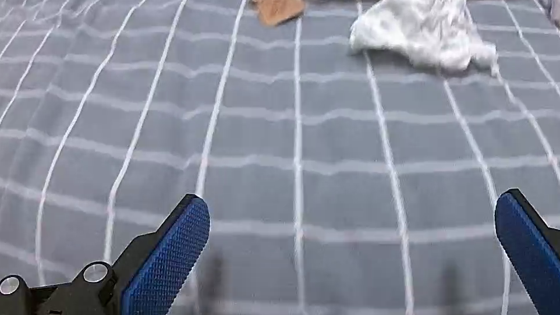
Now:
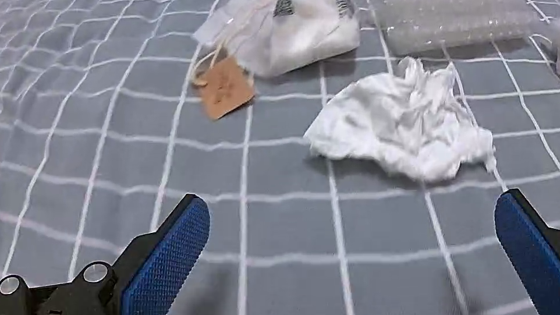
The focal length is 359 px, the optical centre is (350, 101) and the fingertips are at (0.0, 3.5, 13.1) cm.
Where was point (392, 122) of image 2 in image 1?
[418, 24]
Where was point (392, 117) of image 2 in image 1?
[418, 19]
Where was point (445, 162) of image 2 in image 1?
[458, 54]
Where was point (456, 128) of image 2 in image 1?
[466, 40]
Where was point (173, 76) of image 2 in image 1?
out of view
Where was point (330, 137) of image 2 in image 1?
[369, 31]
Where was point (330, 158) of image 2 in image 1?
[369, 48]
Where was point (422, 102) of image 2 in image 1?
[441, 13]
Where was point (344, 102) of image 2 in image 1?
[379, 12]
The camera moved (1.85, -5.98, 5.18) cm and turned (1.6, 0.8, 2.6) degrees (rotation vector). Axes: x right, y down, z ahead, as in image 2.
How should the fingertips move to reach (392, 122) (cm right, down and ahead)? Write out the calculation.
In image 1: (418, 24)
Lens distortion: small
Corrected for the turn = (418, 24) rotated by (-1.6, -0.8, -2.6) degrees = (409, 32)
Shift in y = 32 − 122 = -90 px
Pixels from centre = 32 − 101 = -69 px
Depth = (focal length × move down − pixels from centre × move ahead) ÷ shift = (359 × (-5.98) − (-69) × 5.18) ÷ (-90) = (-2146.82 − (-357.42)) ÷ (-90) = -1789.4 ÷ (-90) = 19.9 cm
Right of the camera = (x − centre x) × depth ÷ focal length = (392 − 350) × 19.9 ÷ 359 = 2.3 cm
Down from the camera = (y − centre y) × depth ÷ focal length = (122 − 101) × 19.9 ÷ 359 = 1.2 cm
Offset = (right, down, depth) − fingertips = (2.3, 1.2, 19.9) − (0.0, 3.5, 13.1) = (2.3, -2.3, 6.8) cm
If I closed now, would that point be between the fingertips? no
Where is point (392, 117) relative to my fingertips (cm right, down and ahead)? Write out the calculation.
In image 1: (418, 19)
Lens distortion: small
Corrected for the turn = (418, 19) rotated by (-1.6, -0.8, -2.6) degrees = (409, 27)
Shift in y = 27 − 117 = -90 px
Pixels from centre = 27 − 101 = -74 px
Depth = (focal length × move down − pixels from centre × move ahead) ÷ shift = (359 × (-5.98) − (-74) × 5.18) ÷ (-90) = (-2146.82 − (-383.32)) ÷ (-90) = -1763.5 ÷ (-90) = 19.6 cm
Right of the camera = (x − centre x) × depth ÷ focal length = (392 − 350) × 19.6 ÷ 359 = 2.3 cm
Down from the camera = (y − centre y) × depth ÷ focal length = (117 − 101) × 19.6 ÷ 359 = 0.9 cm
Offset = (right, down, depth) − fingertips = (2.3, 0.9, 19.6) − (0.0, 3.5, 13.1) = (2.3, -2.6, 6.5) cm
If I closed now, would that point be between the fingertips? no
